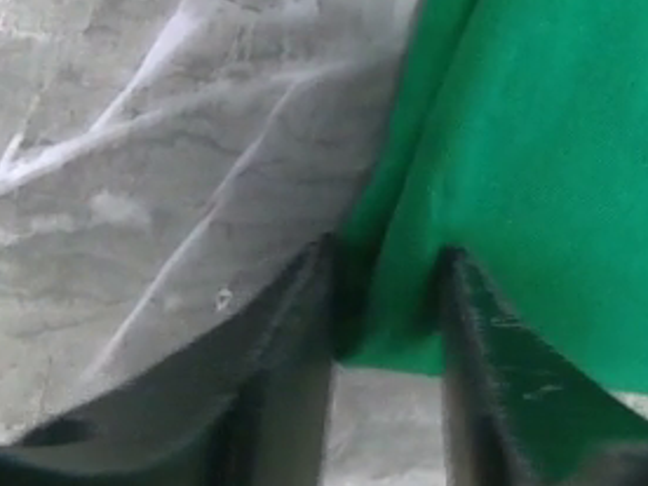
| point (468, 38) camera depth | 5.3 in |
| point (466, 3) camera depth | 5.3 in |
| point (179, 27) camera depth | 5.1 in |
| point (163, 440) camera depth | 3.2 in |
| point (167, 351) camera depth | 4.0 in |
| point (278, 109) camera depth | 5.5 in |
